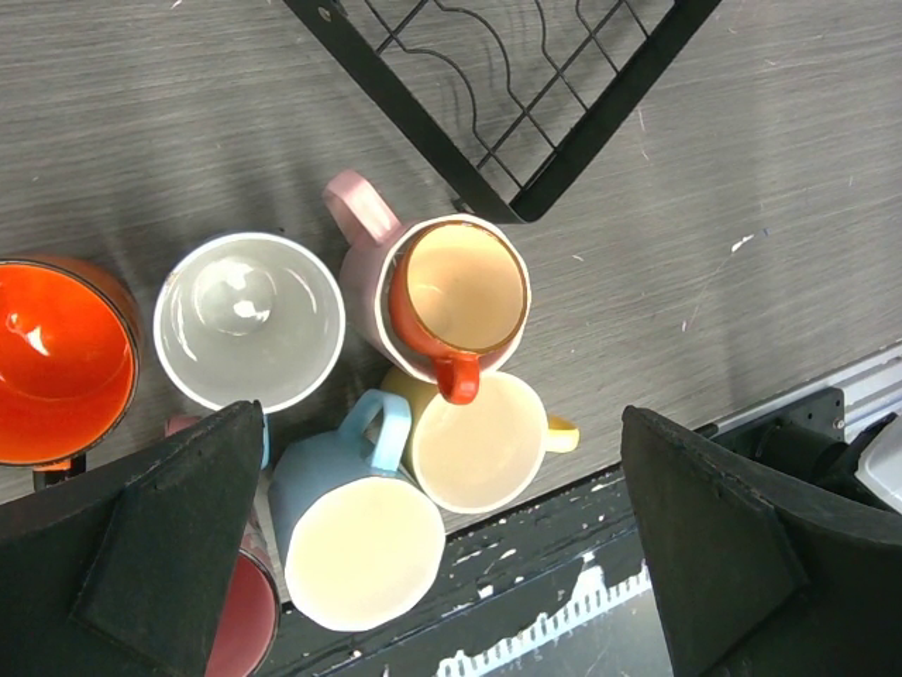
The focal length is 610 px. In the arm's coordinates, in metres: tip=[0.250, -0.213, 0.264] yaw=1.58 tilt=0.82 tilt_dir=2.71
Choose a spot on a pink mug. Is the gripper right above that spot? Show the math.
Pink mug: pixel (378, 236)
Going straight down, the gripper lands at: (307, 334)
Error right in the image ≈ 0.032 m
Error up in the image ≈ 0.047 m
Image right, in the arm's axes = (cos(yaw), sin(yaw)) = (cos(1.58), sin(1.58)) = (-0.009, 1.000)
Image up, in the arm's axes = (-sin(yaw), cos(yaw)) = (-1.000, -0.009)
Move = error right × image right + error up × image up = 0.032 × (-0.009, 1.000) + 0.047 × (-1.000, -0.009) = (-0.047, 0.032) m
Target = tip + move = (0.250, -0.213) + (-0.047, 0.032) = (0.203, -0.181) m
Distance to move = √((-0.047)² + 0.032²) = 0.057 m
Lined up (within 0.02 m)? 0.057 ≥ 0.02, so no
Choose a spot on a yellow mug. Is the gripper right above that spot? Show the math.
Yellow mug: pixel (478, 444)
Going straight down, the gripper lands at: (307, 334)
Error right in the image ≈ 0.089 m
Error up in the image ≈ -0.065 m
Image right, in the arm's axes = (cos(yaw), sin(yaw)) = (cos(1.58), sin(1.58)) = (-0.009, 1.000)
Image up, in the arm's axes = (-sin(yaw), cos(yaw)) = (-1.000, -0.009)
Move = error right × image right + error up × image up = 0.089 × (-0.009, 1.000) + (-0.065) × (-1.000, -0.009) = (0.064, 0.090) m
Target = tip + move = (0.250, -0.213) + (0.064, 0.090) = (0.314, -0.123) m
Distance to move = √(0.064² + 0.090²) = 0.110 m
Lined up (within 0.02 m)? 0.110 ≥ 0.02, so no
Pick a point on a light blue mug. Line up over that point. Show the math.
Light blue mug: pixel (357, 522)
Going straight down, the gripper lands at: (307, 334)
Error right in the image ≈ 0.018 m
Error up in the image ≈ -0.092 m
Image right, in the arm's axes = (cos(yaw), sin(yaw)) = (cos(1.58), sin(1.58)) = (-0.009, 1.000)
Image up, in the arm's axes = (-sin(yaw), cos(yaw)) = (-1.000, -0.009)
Move = error right × image right + error up × image up = 0.018 × (-0.009, 1.000) + (-0.092) × (-1.000, -0.009) = (0.092, 0.019) m
Target = tip + move = (0.250, -0.213) + (0.092, 0.019) = (0.342, -0.194) m
Distance to move = √(0.092² + 0.019²) = 0.094 m
Already lined up (within 0.02 m)? 0.094 ≥ 0.02, so no
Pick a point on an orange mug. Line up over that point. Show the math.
Orange mug: pixel (461, 278)
Going straight down, the gripper lands at: (307, 334)
Error right in the image ≈ 0.066 m
Error up in the image ≈ 0.027 m
Image right, in the arm's axes = (cos(yaw), sin(yaw)) = (cos(1.58), sin(1.58)) = (-0.009, 1.000)
Image up, in the arm's axes = (-sin(yaw), cos(yaw)) = (-1.000, -0.009)
Move = error right × image right + error up × image up = 0.066 × (-0.009, 1.000) + 0.027 × (-1.000, -0.009) = (-0.028, 0.066) m
Target = tip + move = (0.250, -0.213) + (-0.028, 0.066) = (0.222, -0.147) m
Distance to move = √((-0.028)² + 0.066²) = 0.072 m
Already lined up (within 0.02 m)? 0.072 ≥ 0.02, so no
